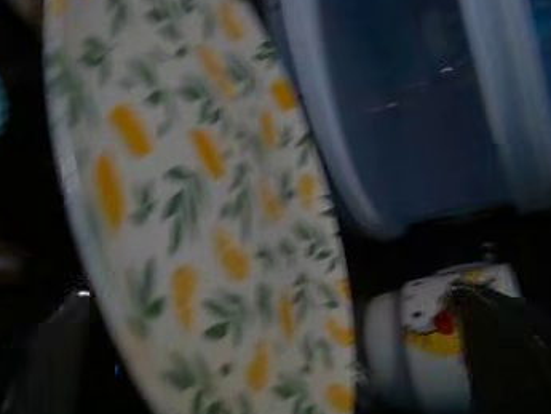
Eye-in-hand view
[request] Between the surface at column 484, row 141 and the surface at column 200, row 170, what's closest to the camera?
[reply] surface at column 200, row 170
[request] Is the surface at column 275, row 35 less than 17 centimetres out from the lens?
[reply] No.
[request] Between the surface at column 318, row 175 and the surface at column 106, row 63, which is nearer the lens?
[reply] surface at column 106, row 63
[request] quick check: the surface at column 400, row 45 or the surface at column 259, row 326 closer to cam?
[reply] surface at column 259, row 326
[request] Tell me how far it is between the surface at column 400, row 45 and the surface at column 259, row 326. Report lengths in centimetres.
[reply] 23
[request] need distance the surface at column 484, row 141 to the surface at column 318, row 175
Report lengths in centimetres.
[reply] 10
